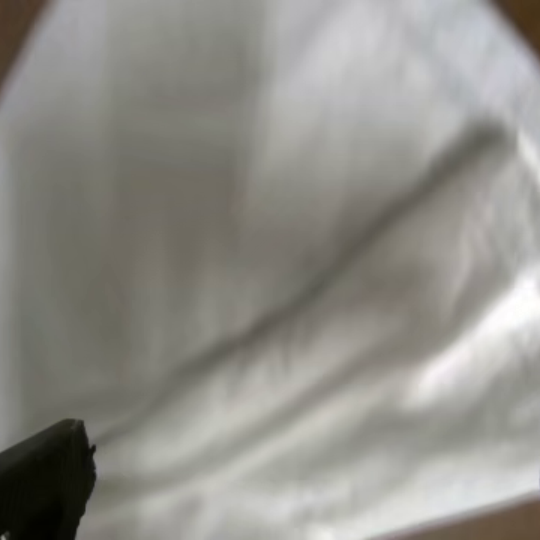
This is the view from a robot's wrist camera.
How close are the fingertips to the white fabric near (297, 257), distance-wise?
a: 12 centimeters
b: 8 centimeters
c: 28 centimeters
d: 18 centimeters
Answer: a
